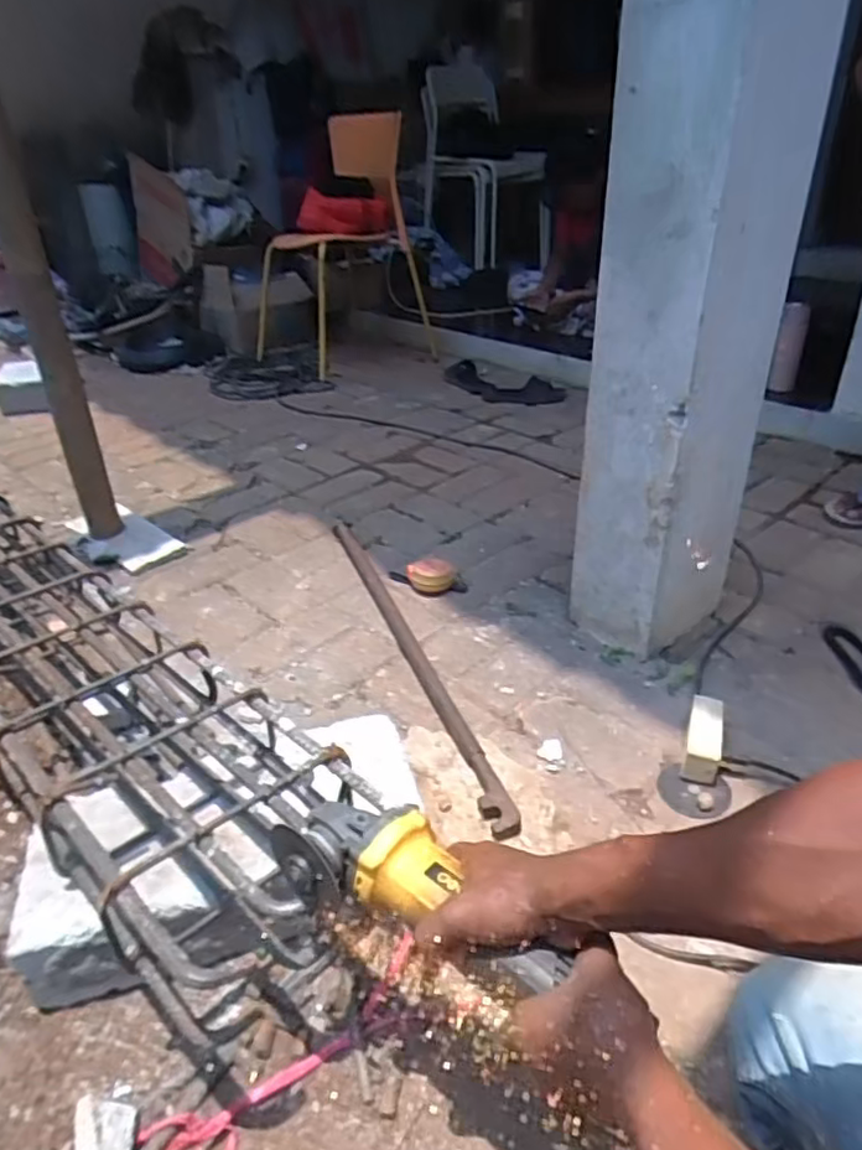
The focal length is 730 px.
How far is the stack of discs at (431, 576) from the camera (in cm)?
134.0
